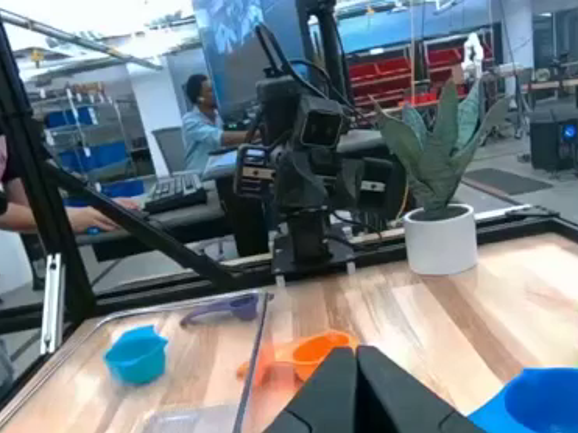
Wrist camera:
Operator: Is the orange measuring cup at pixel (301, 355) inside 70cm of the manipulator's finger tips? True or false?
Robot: true
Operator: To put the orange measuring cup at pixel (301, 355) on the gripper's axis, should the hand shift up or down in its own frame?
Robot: down
